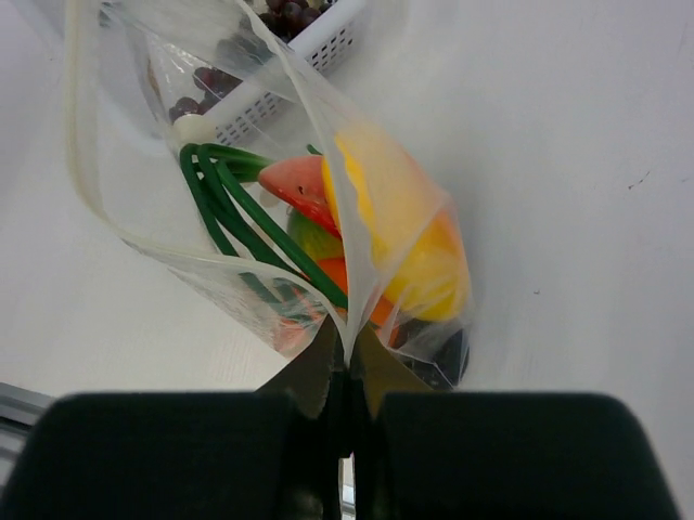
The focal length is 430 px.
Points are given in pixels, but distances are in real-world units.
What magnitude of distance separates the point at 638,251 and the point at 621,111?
12.8 cm

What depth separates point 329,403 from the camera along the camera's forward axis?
0.075 meters

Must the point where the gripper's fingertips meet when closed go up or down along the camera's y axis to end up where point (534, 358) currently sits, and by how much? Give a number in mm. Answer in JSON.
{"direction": "down", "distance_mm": 56}

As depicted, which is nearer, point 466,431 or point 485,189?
point 466,431

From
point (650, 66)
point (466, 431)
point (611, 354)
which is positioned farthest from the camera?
point (650, 66)

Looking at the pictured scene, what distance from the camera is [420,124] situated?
39.5cm

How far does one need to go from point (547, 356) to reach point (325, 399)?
31.6cm

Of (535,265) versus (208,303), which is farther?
(208,303)

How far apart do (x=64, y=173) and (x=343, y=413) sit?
475 millimetres

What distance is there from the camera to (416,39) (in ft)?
1.354

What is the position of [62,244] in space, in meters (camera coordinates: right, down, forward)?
(-0.289, -0.020, 0.420)

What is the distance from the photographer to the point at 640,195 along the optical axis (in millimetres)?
355

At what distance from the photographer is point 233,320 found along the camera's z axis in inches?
15.00

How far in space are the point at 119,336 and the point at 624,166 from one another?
476 mm

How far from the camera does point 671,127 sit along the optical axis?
0.363 metres

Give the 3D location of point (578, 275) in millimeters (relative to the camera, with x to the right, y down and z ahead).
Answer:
(188, 9, 349)

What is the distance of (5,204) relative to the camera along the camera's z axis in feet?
1.438

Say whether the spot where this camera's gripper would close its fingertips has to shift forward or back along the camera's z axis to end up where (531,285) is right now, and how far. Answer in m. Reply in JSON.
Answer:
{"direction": "forward", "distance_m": 0.204}

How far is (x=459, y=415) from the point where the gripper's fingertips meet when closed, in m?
0.116

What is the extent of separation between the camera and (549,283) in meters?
0.351

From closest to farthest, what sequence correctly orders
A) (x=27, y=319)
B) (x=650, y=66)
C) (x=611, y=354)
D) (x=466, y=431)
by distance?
(x=466, y=431)
(x=611, y=354)
(x=650, y=66)
(x=27, y=319)

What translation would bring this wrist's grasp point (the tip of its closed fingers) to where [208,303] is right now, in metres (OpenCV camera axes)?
(-0.128, 0.017, 0.238)

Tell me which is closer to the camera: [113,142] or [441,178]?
[441,178]

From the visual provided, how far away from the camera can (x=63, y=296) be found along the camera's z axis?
0.409 m

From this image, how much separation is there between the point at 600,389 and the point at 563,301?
73 millimetres

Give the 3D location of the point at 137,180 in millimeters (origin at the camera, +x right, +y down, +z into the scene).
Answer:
(-215, -85, 423)

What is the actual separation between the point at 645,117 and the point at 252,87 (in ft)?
1.105
